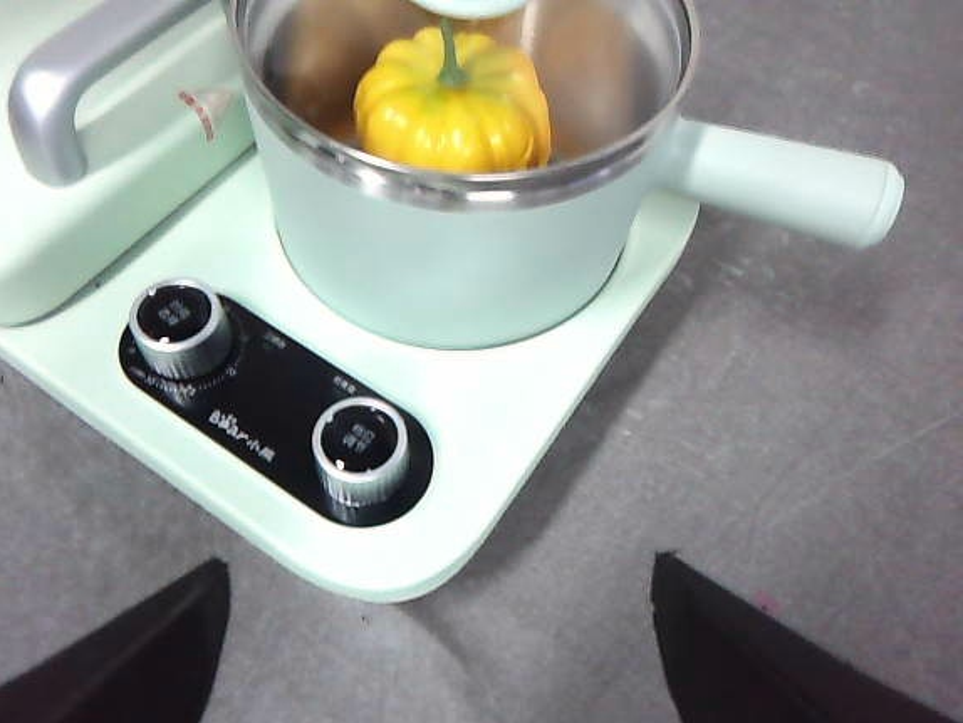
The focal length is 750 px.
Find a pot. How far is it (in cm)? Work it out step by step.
Pixel: (453, 260)
Opposite edges: (267, 174), (900, 174)
Size in the image = 900 - 267 = 633 px
Physical size ~ 22.1 cm
Distance = focal length * physical size / size in the image = 750 * 22.1 / 633 = 26.2 cm
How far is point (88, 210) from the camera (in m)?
0.29
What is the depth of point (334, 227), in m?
0.26
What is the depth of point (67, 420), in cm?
33.8
